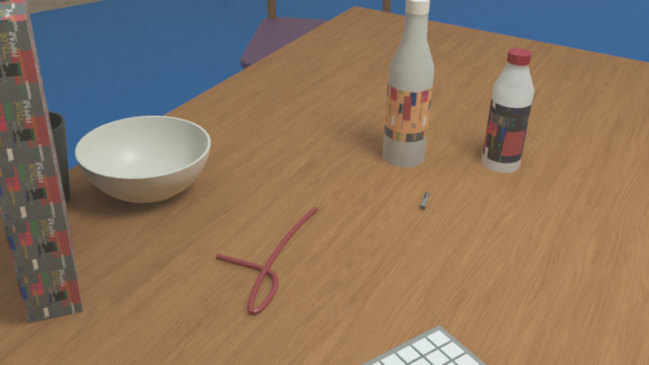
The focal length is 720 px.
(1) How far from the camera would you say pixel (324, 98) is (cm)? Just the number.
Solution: 120.2
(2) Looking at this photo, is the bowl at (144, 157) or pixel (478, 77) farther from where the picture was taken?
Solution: pixel (478, 77)
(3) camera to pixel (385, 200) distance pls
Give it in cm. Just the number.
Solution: 93.5
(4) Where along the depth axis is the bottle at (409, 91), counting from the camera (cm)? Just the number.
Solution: 95.1
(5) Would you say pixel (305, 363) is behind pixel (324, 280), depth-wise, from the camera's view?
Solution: no
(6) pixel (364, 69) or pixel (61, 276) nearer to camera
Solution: pixel (61, 276)
